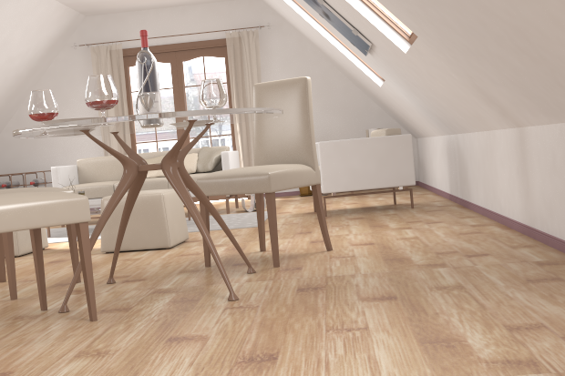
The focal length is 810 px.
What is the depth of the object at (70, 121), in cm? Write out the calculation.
Endpoints: (42, 123), (105, 120)
Physical size ~ 26.2 cm
Size in pixels = sqrt((105 - 42)**2 + (123 - 120)**2) = 63 px
Distance = focal length * physical size / size in pixels = 810 * 26.2 / 63 = 336.9 cm
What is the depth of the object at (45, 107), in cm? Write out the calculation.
Endpoints: (43, 90), (43, 122)
Physical size ~ 14.7 cm
Size in pixels = 122 - 90 = 32 px
Distance = focal length * physical size / size in pixels = 810 * 14.7 / 32 = 372.1 cm
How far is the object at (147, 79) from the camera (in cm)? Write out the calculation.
Endpoints: (145, 46), (148, 112)
Physical size ~ 29.7 cm
Size in pixels = sqrt((148 - 145)**2 + (112 - 46)**2) = 66 px
Distance = focal length * physical size / size in pixels = 810 * 29.7 / 66 = 364.5 cm
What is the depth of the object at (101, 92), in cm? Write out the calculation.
Endpoints: (105, 74), (105, 115)
Physical size ~ 16.7 cm
Size in pixels = 115 - 74 = 41 px
Distance = focal length * physical size / size in pixels = 810 * 16.7 / 41 = 329.9 cm
